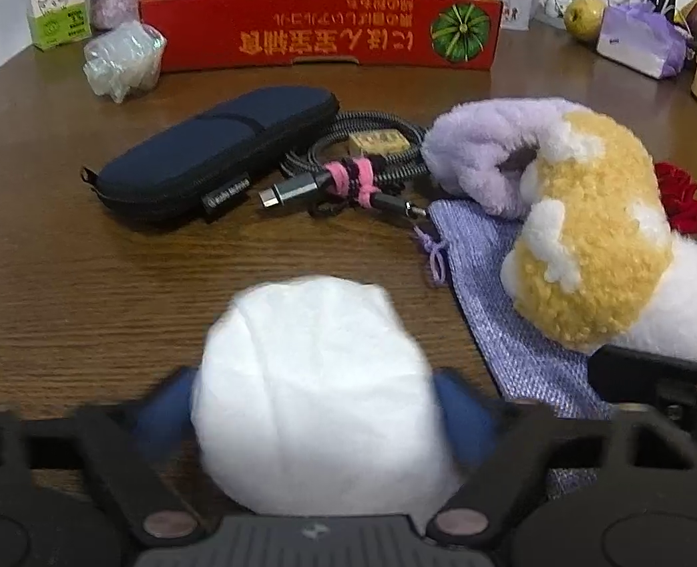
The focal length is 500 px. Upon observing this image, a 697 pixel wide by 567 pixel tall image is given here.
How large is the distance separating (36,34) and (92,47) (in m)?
0.291

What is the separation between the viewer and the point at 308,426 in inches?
5.03

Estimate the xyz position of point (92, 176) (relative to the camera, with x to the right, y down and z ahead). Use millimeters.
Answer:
(-128, -53, 223)

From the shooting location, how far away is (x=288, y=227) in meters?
0.232

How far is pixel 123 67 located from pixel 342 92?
169 mm

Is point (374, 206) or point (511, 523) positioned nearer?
point (511, 523)

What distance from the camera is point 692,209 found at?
219 mm

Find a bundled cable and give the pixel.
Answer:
(354,178)

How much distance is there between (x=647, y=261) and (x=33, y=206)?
29.6 centimetres

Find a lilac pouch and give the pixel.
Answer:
(494,278)

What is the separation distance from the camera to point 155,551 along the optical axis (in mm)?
53

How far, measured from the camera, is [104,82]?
0.332 metres

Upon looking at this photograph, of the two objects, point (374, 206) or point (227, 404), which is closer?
point (227, 404)

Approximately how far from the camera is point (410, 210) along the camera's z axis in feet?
0.736

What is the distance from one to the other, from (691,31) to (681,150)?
0.559 meters

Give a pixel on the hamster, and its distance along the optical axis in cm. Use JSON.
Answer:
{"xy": [607, 271], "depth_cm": 14.4}

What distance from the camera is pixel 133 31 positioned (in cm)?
32.7

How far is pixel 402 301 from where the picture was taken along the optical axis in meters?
0.200

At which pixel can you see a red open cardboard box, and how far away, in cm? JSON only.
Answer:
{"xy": [320, 24], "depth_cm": 38.4}

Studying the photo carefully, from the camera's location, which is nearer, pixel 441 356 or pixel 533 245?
pixel 533 245

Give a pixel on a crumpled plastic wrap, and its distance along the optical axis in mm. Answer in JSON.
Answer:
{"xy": [123, 61], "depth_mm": 318}

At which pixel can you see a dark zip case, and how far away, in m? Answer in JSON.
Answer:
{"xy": [213, 158], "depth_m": 0.216}

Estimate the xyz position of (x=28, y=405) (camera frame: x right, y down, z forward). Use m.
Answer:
(-0.115, 0.046, 0.150)
